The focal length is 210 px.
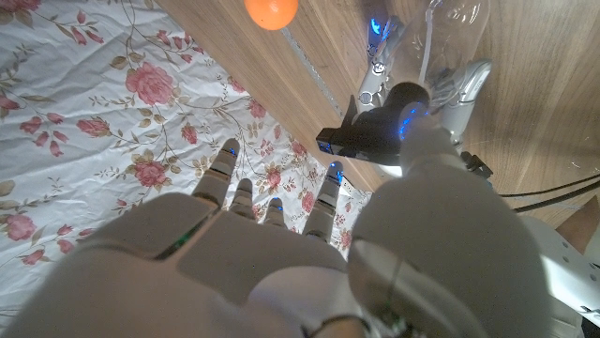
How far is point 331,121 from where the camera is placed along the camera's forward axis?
566mm

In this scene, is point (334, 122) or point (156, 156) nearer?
point (156, 156)

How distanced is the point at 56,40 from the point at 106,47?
61 mm

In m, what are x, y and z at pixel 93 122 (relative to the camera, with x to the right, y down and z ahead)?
(-0.387, -0.092, 0.386)

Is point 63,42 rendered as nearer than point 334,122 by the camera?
Yes

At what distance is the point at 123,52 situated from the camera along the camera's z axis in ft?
1.329

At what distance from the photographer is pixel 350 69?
385 millimetres

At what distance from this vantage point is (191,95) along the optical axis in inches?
19.84

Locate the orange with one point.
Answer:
(272, 11)

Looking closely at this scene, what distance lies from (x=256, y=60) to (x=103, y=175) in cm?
37.3

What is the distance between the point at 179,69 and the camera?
1.565ft

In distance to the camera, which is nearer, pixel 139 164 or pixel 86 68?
pixel 86 68

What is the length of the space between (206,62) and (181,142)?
0.629 ft

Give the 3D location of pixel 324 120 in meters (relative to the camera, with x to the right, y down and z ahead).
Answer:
(0.058, -0.142, 0.576)

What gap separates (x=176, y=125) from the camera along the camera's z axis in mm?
489

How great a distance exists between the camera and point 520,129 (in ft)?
1.169

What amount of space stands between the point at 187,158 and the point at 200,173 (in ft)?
0.147

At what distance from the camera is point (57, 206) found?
1.212 feet
